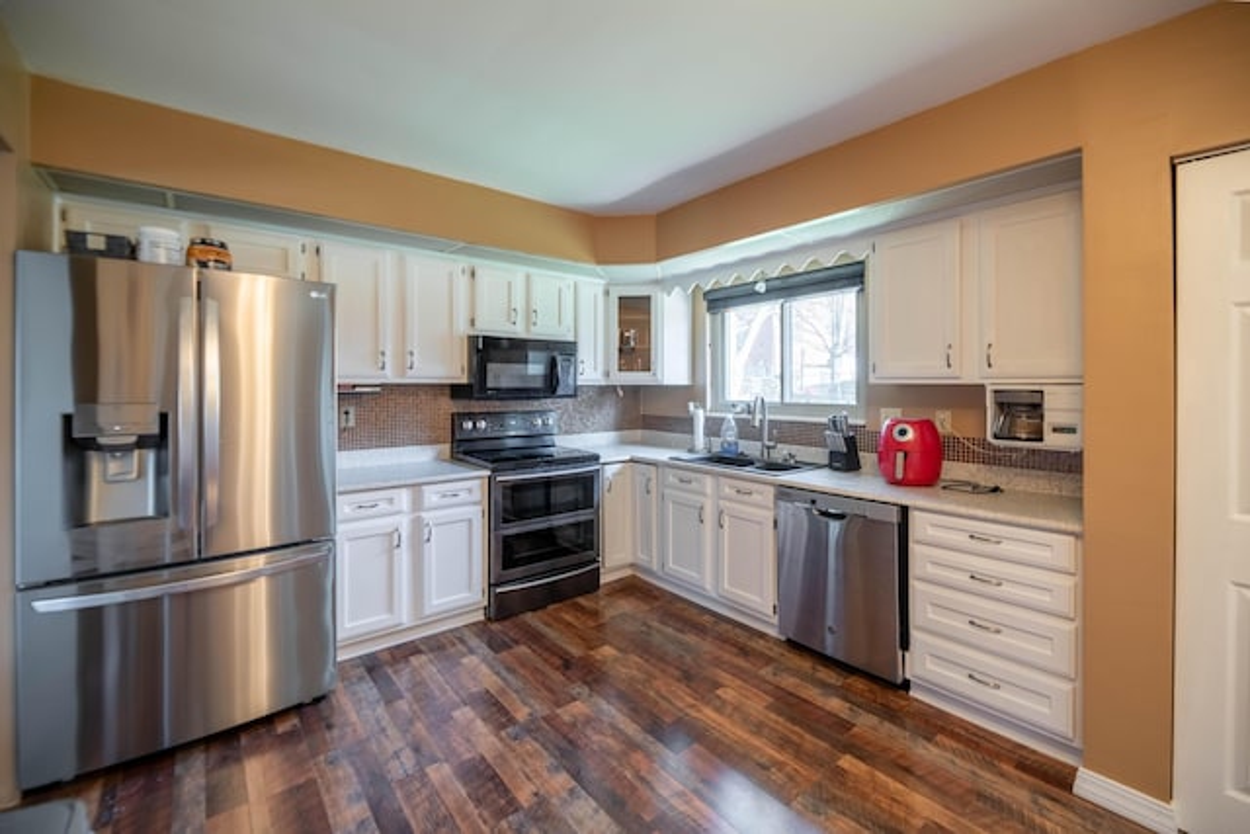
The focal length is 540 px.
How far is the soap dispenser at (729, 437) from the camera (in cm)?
377.0
